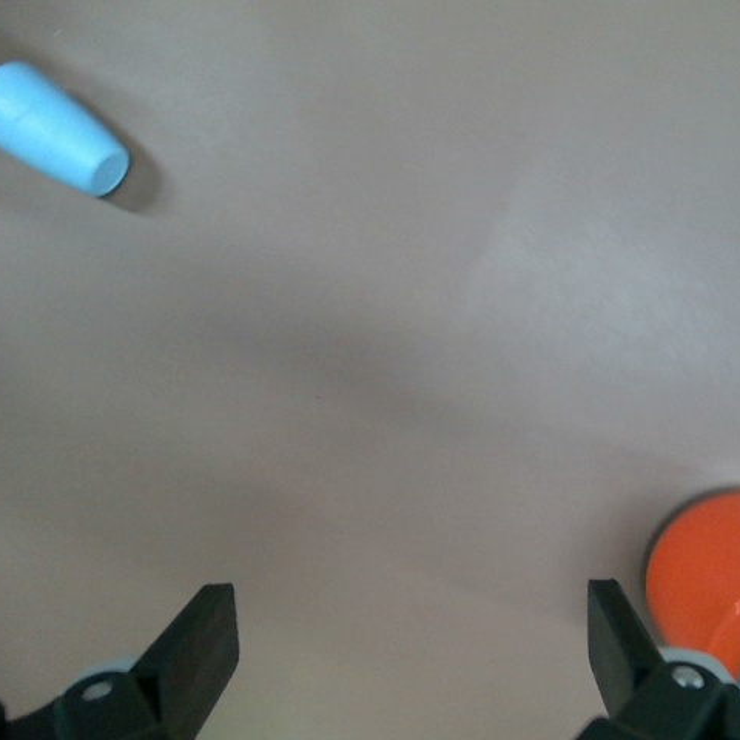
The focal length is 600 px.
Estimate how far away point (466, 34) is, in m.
0.542
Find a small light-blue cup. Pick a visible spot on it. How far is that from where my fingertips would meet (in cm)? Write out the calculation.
Where the fingertips would meet: pixel (413, 589), depth ≈ 16.4 cm
Small light-blue cup: pixel (19, 108), depth ≈ 50.9 cm
Forward = object depth - fingertip depth = 50.9 - 16.4 = 34.5 cm
Right of the fingertips ≈ -36.2 cm
Down from the fingertips ≈ -28.7 cm
Total distance = √(forward² + right² + down²) = √(34.5² + (-36.2)² + (-28.7)²) = 57.7 cm
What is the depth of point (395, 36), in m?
0.546
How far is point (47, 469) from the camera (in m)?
0.633
